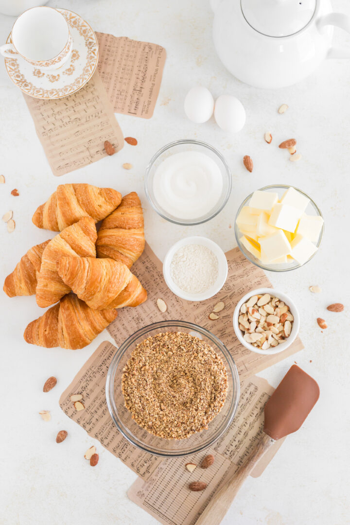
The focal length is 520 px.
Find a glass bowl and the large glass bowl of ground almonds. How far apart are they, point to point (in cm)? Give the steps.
Glass bowl: pixel (143, 434), depth ≈ 77.8 cm
Large glass bowl of ground almonds: pixel (172, 389), depth ≈ 75.2 cm
Difference in the image plane ≈ 8.6 cm
Depth difference = 77.8 - 75.2 = 2.6 cm
Straight-line distance = √(difference in the image plane² + depth difference²) = √(8.6² + 2.6²) = 9.0 cm
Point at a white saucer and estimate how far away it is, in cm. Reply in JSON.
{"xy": [64, 73], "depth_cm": 79.1}
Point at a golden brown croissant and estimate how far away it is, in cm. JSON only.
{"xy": [68, 325], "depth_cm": 75.6}
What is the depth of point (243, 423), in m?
0.793
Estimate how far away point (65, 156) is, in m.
0.812
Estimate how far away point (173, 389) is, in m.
0.752
